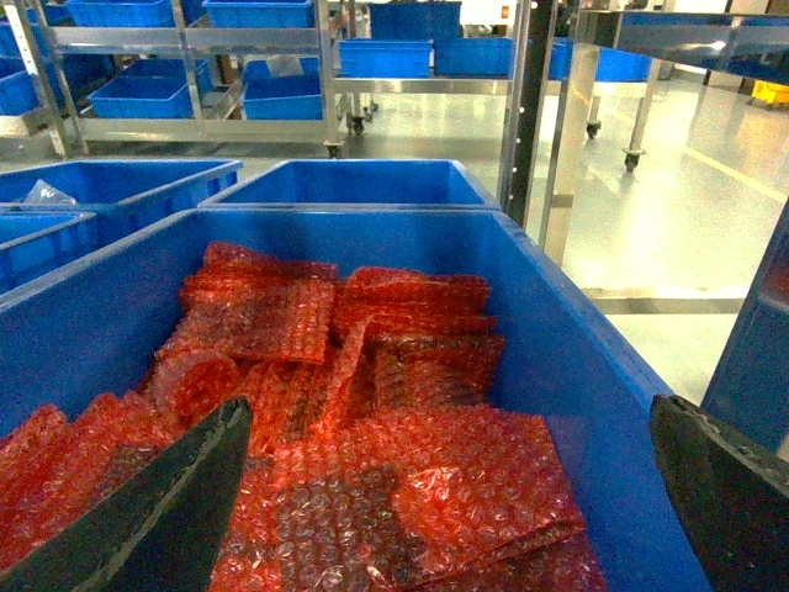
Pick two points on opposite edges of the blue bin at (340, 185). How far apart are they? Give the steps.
True size ≈ 34.9 cm
Endpoints: (237, 185), (481, 185)
Size in the image = 481 − 237 = 244 px
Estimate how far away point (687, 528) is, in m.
0.090
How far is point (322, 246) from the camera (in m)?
0.550
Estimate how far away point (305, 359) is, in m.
0.389
